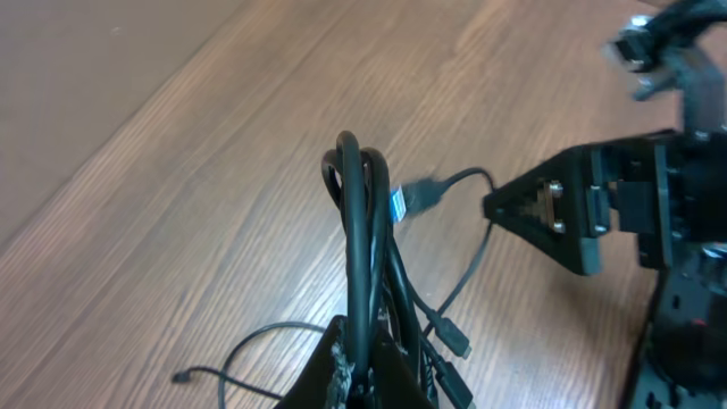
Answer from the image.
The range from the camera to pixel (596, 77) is 564 mm.
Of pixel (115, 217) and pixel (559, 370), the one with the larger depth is pixel (115, 217).
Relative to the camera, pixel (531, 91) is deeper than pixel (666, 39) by 376 mm.
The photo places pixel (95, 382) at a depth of 419 mm.
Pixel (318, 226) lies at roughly 484 mm from the camera.
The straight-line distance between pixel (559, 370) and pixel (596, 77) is 436 mm.
